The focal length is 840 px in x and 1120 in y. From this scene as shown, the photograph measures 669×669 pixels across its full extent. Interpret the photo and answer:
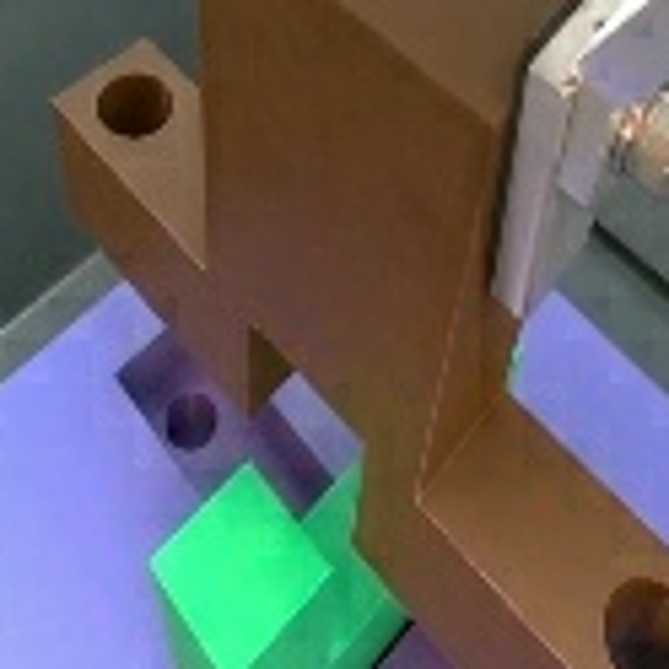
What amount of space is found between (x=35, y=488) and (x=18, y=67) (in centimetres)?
13.6

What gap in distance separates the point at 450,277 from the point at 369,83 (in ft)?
0.08

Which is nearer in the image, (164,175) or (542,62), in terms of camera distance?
(542,62)

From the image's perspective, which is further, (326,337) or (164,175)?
(164,175)

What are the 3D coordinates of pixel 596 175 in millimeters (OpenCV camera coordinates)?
(34, -15, 108)

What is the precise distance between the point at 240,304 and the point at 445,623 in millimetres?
63

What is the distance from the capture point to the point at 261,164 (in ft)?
0.48

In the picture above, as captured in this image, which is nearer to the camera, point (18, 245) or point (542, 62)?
point (542, 62)

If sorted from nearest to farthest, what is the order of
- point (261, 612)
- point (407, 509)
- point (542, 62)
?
1. point (542, 62)
2. point (407, 509)
3. point (261, 612)

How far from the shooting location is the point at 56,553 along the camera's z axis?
0.817 ft

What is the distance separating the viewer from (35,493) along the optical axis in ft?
0.85

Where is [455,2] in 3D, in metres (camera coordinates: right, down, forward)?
(0.017, -0.035, 0.118)

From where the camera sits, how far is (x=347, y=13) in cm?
11.6

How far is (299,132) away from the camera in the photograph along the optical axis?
0.14 metres

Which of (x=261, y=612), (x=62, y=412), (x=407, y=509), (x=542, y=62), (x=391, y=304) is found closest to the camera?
(x=542, y=62)

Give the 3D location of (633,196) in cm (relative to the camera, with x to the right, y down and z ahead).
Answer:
(13.3, -4.6, 37.2)

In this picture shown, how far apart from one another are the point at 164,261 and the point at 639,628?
0.12m

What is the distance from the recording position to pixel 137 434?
10.59 inches

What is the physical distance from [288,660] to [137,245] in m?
0.08

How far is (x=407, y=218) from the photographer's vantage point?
0.409 ft

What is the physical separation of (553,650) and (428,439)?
0.111 feet

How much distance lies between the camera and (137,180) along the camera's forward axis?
193mm

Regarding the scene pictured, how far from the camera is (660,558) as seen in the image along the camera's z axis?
6.16 inches
